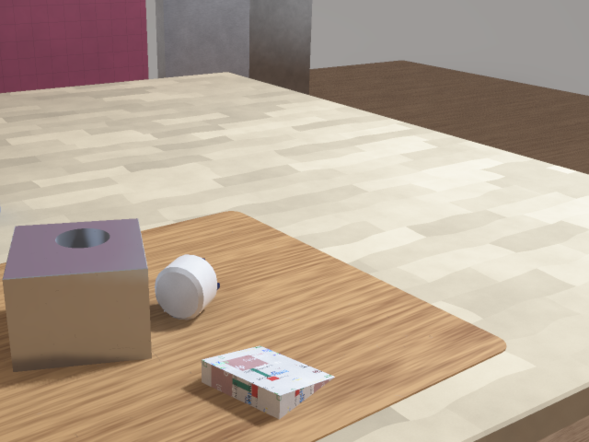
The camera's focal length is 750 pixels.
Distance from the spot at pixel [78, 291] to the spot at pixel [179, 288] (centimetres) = 9.0
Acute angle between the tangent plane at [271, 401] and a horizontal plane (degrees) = 90
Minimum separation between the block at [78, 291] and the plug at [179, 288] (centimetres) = 0.8
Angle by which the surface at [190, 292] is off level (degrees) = 90
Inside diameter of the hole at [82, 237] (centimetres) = 3.8
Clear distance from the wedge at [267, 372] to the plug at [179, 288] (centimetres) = 5.4
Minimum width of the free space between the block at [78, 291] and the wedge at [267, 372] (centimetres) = 4.6
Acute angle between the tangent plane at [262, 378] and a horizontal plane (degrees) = 15
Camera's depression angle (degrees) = 20
